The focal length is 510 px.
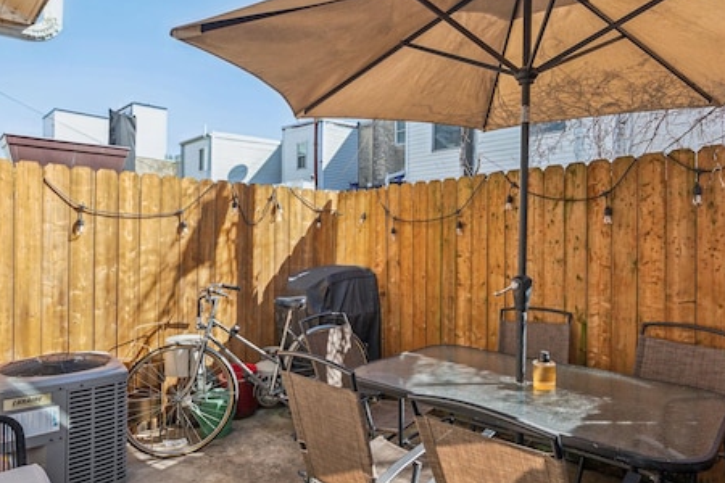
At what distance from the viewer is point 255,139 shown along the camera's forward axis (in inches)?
633

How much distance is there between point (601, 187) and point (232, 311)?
3182 mm

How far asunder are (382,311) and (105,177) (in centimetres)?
261

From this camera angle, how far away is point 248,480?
10.6ft

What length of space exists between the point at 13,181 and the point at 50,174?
221 millimetres

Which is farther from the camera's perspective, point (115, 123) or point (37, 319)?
point (115, 123)

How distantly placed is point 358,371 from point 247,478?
1099 mm

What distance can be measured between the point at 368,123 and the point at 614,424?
36.0 feet

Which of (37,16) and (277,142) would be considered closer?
(37,16)

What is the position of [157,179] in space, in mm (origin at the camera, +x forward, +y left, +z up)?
(4178, 1633, 496)

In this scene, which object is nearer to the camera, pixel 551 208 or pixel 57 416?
pixel 57 416

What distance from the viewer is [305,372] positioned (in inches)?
158

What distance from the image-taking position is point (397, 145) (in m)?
11.5

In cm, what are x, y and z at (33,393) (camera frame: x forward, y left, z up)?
(284, 177, -82)

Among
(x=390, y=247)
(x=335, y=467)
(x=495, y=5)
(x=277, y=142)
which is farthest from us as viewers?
(x=277, y=142)

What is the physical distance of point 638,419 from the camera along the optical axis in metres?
2.03

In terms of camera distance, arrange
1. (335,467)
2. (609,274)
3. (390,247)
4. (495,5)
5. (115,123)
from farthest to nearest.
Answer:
1. (115,123)
2. (390,247)
3. (609,274)
4. (495,5)
5. (335,467)

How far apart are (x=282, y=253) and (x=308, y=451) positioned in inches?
116

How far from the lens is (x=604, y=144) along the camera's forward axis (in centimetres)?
613

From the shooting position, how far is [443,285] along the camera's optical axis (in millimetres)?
4373

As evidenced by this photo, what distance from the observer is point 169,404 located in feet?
13.3

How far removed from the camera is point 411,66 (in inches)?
117

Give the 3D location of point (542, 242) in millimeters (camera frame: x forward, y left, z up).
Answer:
(3619, -1283, -5)
